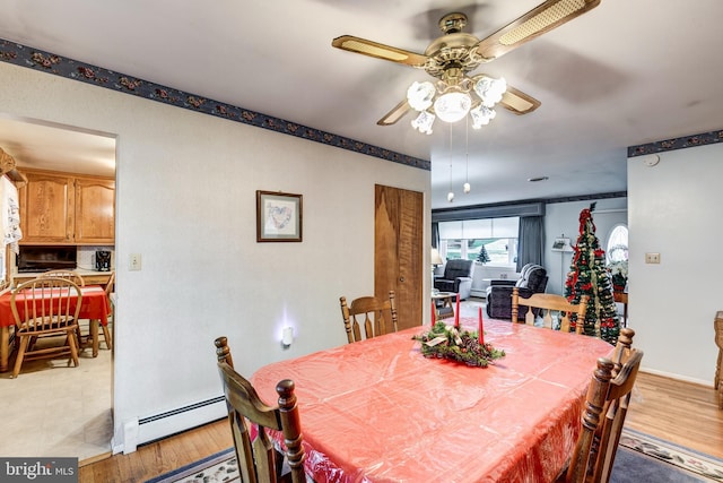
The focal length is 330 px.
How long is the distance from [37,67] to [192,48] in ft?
2.89

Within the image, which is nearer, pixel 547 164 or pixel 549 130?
pixel 549 130

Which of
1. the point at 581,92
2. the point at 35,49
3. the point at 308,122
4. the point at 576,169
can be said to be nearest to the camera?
the point at 35,49

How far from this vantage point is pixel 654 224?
3.37 meters

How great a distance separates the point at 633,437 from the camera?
7.38 ft

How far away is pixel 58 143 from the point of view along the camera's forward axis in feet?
11.1

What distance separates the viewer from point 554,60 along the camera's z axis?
1868mm

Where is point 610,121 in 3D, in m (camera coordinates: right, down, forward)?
(2.11, -1.01, 2.79)

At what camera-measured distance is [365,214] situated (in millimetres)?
3447

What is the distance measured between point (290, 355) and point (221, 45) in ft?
7.58

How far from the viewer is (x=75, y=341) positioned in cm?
351

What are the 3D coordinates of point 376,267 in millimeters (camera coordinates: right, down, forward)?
(165, 281, 3562)

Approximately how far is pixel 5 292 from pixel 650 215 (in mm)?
6878

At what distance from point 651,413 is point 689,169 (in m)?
2.30

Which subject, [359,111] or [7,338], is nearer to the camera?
[359,111]

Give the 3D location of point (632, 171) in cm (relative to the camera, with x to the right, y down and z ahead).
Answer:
(288, -74, 350)

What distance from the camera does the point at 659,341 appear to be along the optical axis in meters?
3.34

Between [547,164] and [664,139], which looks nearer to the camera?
[664,139]

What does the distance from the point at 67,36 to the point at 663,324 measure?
17.0 feet

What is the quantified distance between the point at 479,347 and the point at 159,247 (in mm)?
2068

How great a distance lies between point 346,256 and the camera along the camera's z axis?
129 inches

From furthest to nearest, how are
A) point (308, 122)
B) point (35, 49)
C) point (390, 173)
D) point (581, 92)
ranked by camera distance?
point (390, 173) > point (308, 122) > point (581, 92) > point (35, 49)

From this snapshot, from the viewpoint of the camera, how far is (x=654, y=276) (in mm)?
3357
